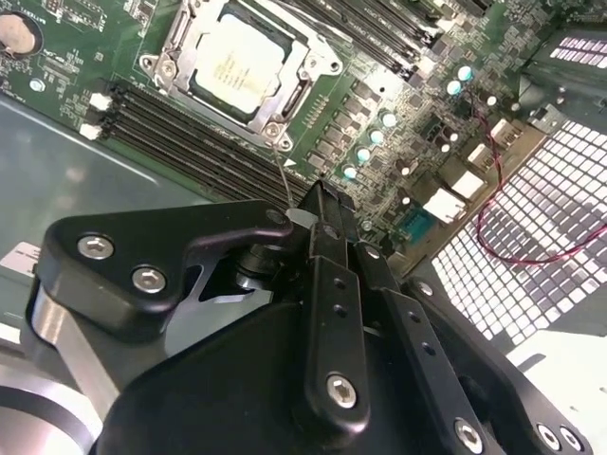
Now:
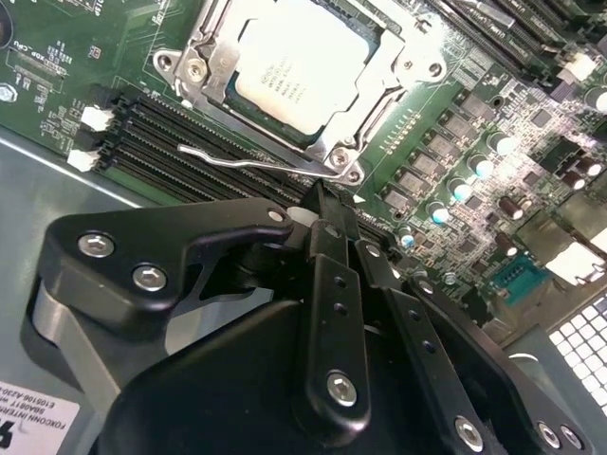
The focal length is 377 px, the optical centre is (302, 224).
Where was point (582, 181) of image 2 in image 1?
[447, 145]
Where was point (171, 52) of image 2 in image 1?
[151, 56]
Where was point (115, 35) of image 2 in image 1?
[113, 45]
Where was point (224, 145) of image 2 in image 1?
[190, 122]
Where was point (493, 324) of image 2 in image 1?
[397, 258]
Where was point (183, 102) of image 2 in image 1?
[160, 91]
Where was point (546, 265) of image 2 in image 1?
[424, 207]
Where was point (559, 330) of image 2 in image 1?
[437, 256]
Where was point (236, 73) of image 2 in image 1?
[196, 70]
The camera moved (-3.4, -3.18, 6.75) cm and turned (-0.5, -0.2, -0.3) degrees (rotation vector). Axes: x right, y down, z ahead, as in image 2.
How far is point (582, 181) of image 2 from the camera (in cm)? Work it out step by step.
Match in image 1: (447, 145)
Lens distortion: small
Without the rotation = (447, 145) rotated by (0.5, 0.2, 0.3) degrees = (449, 142)
Disparity in x = 449 - 582 = -133 px
Pixels from centre = 449 - 302 = 147 px
Depth = (focal length * move right - pixels from centre * move ahead) / disparity = (377 * (-3.4) - 147 * 6.75) / (-133) = (-1281.8 - 992.25) / (-133) = -2274.05 / (-133) = 17.1 cm
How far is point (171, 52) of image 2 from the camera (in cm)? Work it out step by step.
Match in image 1: (151, 56)
Lens distortion: small
Without the rotation = (151, 56) rotated by (0.5, 0.2, 0.3) degrees = (153, 51)
Disparity in x = 153 - 171 = -18 px
Pixels from centre = 153 - 302 = -149 px
Depth = (focal length * move right - pixels from centre * move ahead) / disparity = (377 * (-3.4) - (-149) * 6.75) / (-18) = (-1281.8 - (-1005.75)) / (-18) = -276.05 / (-18) = 15.3 cm
